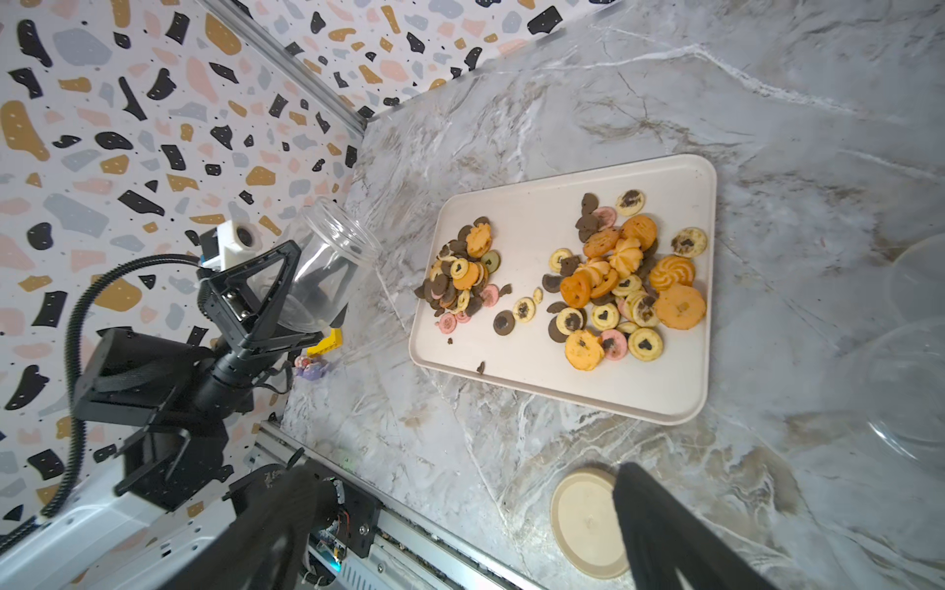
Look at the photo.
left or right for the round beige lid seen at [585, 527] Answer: right
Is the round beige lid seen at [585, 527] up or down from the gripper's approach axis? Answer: down
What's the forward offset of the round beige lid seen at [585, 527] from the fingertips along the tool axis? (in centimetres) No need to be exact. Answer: ~12 centimetres
